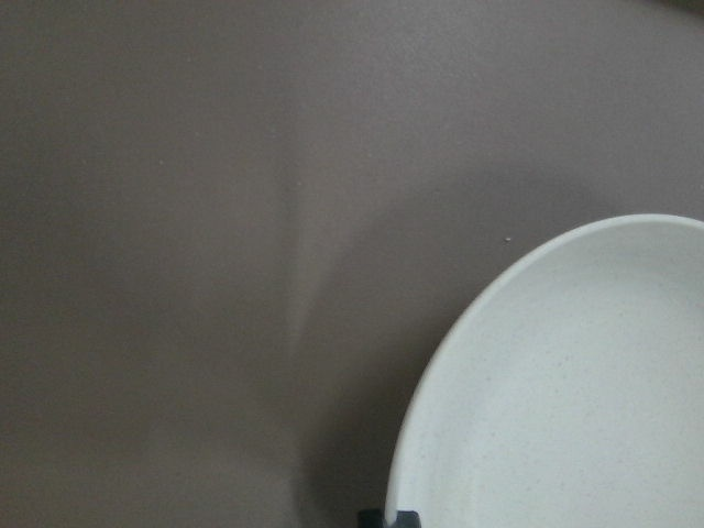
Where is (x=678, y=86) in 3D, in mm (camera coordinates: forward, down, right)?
(246, -87, 158)

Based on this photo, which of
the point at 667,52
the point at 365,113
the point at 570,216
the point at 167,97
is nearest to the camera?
the point at 167,97

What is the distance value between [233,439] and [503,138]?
0.16 meters

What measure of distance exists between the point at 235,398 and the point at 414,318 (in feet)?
0.24

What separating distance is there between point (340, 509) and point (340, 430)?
0.03 meters

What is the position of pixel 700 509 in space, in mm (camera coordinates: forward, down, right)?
(211, 101, 145)

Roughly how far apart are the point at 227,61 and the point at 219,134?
0.03 metres

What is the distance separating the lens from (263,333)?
0.610 ft

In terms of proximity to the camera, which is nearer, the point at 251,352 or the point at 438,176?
the point at 251,352

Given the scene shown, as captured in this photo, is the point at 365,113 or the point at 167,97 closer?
the point at 167,97

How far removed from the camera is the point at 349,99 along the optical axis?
0.20 m

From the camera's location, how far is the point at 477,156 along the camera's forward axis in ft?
0.70

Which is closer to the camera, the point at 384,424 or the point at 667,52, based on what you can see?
the point at 384,424

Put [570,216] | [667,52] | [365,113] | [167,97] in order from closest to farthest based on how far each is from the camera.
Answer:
1. [167,97]
2. [365,113]
3. [570,216]
4. [667,52]

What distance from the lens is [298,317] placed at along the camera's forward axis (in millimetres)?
190

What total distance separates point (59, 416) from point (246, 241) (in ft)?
0.28

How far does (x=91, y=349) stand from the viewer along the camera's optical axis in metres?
0.17

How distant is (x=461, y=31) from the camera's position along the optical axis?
215mm

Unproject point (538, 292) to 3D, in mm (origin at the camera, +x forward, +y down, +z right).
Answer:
(194, 10, 71)

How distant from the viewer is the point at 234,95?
18.8 cm

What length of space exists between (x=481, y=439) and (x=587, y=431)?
0.05 meters

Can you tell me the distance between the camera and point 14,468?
162 millimetres

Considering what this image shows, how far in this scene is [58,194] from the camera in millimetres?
170
